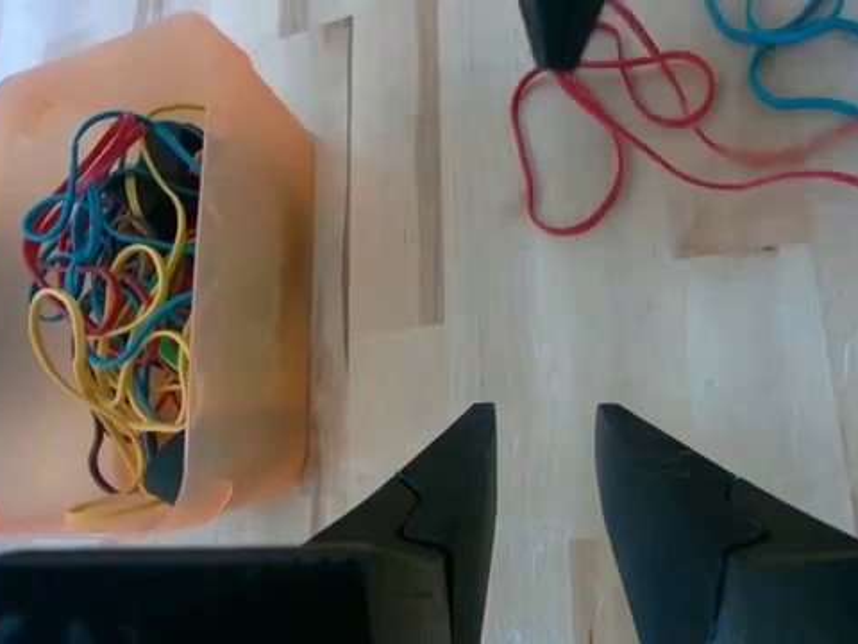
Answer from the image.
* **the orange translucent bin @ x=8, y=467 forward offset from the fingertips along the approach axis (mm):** 102
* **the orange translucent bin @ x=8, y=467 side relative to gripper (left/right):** left
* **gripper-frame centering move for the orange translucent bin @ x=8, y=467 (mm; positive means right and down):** -209, 78
